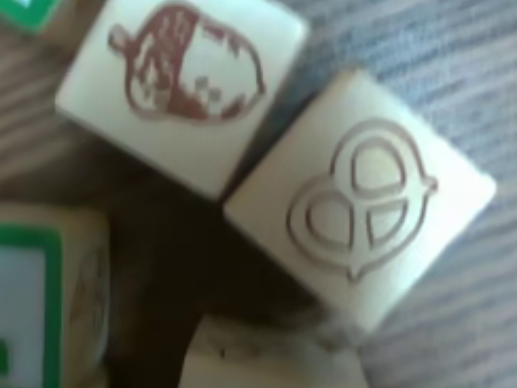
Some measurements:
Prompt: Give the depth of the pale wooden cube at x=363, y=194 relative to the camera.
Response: 0.102 m.

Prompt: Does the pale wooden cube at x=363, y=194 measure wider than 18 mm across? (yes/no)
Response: Yes.

